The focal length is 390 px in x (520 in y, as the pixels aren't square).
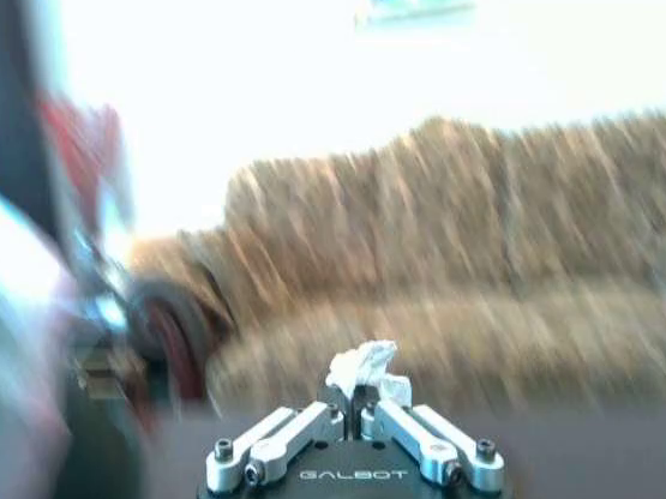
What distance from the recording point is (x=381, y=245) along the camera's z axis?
149.7 cm

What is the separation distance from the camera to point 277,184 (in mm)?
1585

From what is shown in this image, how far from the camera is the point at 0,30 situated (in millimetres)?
1815

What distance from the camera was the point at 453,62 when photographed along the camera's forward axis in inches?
66.51

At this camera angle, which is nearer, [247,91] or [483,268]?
[483,268]

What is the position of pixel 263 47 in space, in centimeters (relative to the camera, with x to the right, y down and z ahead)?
(-32.1, -69.5, 179.9)

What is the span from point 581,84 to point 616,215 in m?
0.485

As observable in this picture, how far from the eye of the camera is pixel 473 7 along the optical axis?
1648 millimetres

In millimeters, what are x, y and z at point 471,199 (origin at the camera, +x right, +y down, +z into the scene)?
(506, -137, 1454)

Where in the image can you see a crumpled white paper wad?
[364, 367]

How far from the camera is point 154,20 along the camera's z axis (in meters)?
1.874

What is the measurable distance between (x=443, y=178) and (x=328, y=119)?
57.8 cm

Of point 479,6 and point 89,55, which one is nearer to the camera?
point 479,6

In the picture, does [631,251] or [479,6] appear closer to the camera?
[631,251]

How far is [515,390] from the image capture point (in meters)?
0.873

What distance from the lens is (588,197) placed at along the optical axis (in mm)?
1372

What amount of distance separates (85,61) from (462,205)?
1.913 metres

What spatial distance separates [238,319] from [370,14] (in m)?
1.146
